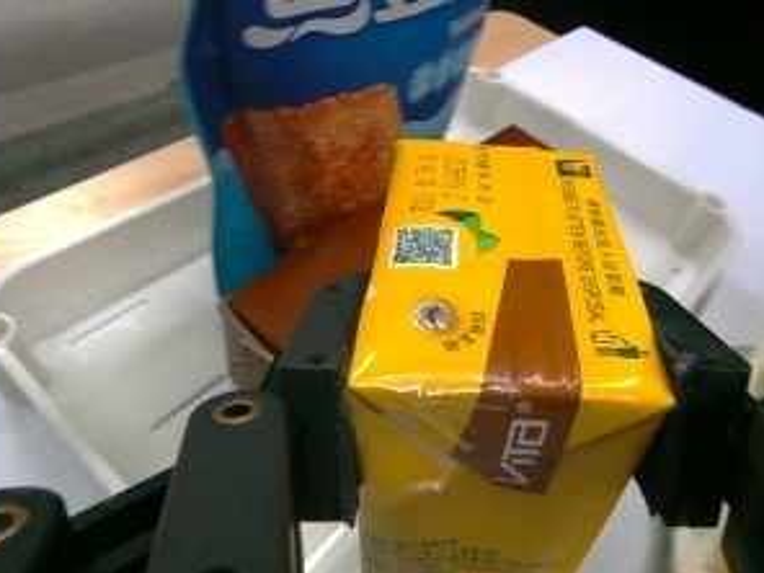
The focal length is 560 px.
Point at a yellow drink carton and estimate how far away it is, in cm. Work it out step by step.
Position in the image: (509, 393)
Endpoints: (349, 379), (664, 379)
Apparent size = 664 - 349 = 315 px
Actual size ≈ 4.2 cm
Depth = focal length * actual size / apparent size = 560 * 4.2 / 315 = 7.5 cm
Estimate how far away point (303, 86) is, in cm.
18.5
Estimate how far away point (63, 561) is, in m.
0.06
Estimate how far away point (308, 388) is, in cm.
7.4
